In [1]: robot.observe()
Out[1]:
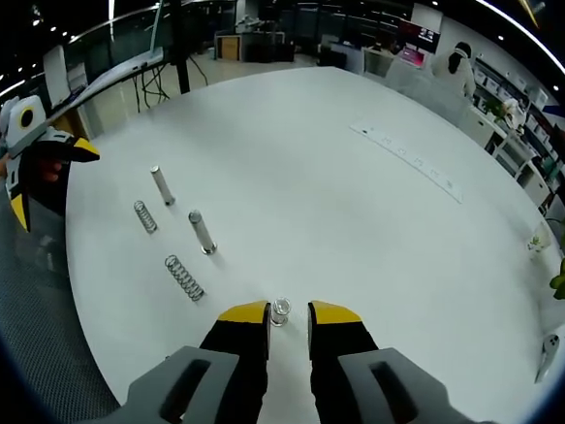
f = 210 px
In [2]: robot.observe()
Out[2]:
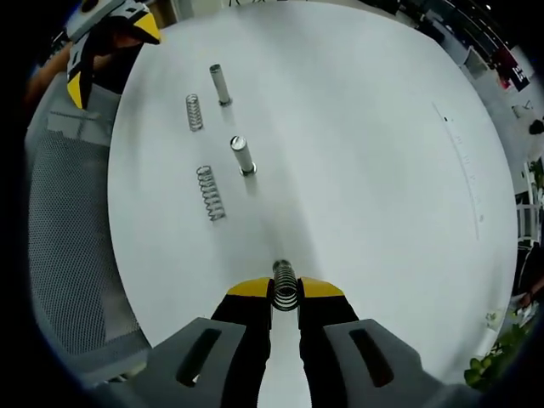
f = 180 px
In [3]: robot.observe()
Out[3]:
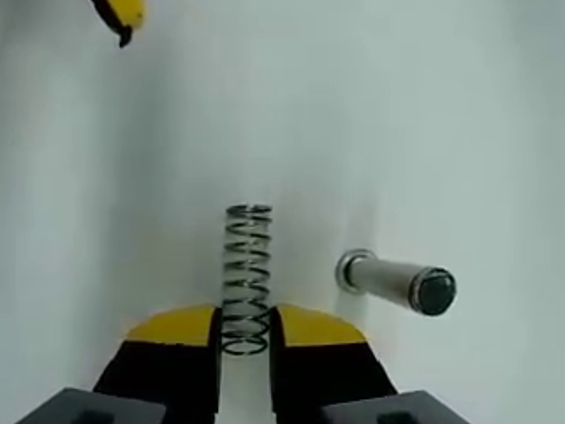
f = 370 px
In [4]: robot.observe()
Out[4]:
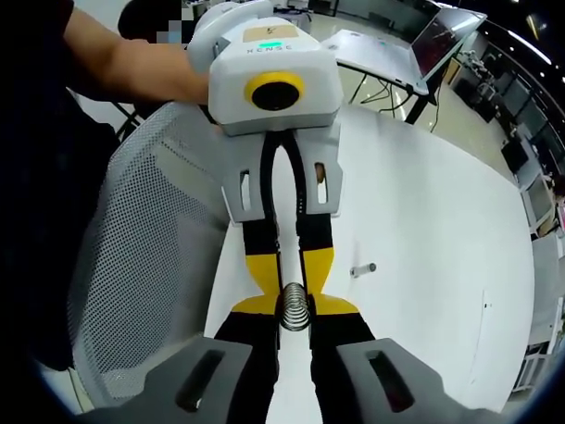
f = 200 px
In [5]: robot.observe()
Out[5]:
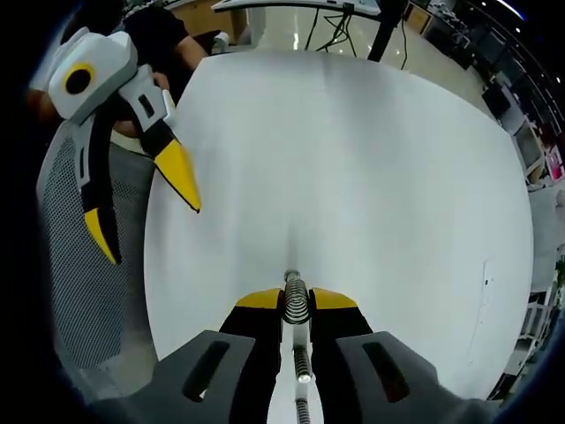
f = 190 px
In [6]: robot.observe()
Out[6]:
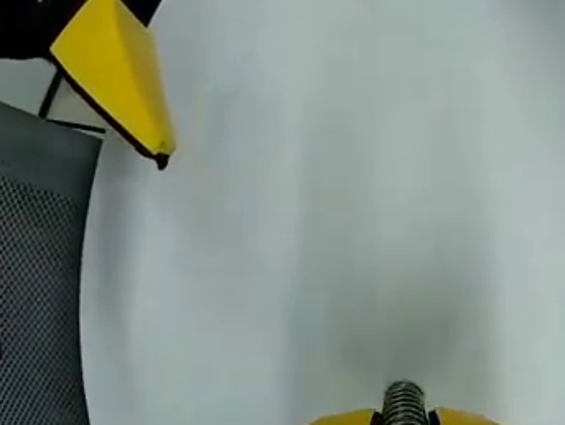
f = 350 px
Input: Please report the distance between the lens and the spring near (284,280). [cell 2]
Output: ~11.8 cm
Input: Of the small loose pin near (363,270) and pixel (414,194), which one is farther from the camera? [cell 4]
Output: Pixel (414,194)
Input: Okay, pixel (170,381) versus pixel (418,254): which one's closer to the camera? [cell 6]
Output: Pixel (418,254)
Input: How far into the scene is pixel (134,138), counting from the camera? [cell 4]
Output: ~15.9 cm
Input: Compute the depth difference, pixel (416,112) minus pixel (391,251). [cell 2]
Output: ~3.9 cm
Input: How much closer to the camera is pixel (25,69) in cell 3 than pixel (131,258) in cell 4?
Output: 5.1 cm
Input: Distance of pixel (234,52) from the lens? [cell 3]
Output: ~13.2 cm
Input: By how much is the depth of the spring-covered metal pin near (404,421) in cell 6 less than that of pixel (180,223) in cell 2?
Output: 7.0 cm
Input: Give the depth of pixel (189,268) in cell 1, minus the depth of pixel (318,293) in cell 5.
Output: 9.2 cm
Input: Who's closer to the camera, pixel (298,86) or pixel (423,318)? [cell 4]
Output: Pixel (298,86)
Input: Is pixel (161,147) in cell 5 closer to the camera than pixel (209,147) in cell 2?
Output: Yes
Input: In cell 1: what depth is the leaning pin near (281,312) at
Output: ~12.3 cm
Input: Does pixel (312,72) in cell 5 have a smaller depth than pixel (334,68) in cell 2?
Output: No
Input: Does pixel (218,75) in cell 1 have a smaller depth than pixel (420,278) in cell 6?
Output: No
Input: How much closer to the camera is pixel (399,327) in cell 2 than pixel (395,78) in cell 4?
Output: 12.5 cm
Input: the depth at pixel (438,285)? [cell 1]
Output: ~18.9 cm
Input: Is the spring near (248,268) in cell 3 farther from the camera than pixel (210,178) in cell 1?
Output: No
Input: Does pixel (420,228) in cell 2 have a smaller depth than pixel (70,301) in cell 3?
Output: No
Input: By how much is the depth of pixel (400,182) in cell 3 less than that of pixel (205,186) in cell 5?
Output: 7.1 cm
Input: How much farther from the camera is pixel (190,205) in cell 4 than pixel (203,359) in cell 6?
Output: 10.7 cm
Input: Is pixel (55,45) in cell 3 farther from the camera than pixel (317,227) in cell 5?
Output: No
